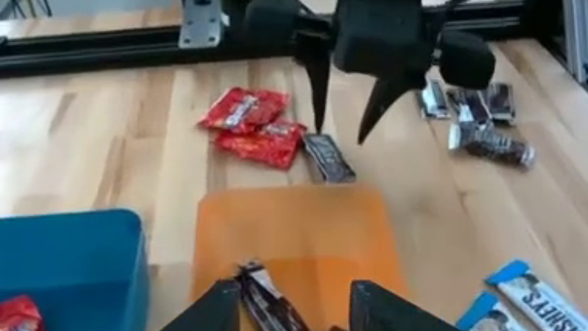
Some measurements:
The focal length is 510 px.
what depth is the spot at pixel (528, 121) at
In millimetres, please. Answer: 530
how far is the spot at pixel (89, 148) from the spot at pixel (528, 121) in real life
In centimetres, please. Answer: 44.4
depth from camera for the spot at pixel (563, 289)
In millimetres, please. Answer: 370
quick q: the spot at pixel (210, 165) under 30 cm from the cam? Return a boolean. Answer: false
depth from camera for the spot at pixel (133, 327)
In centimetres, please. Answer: 29.0
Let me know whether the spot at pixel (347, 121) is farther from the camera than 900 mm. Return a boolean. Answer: false
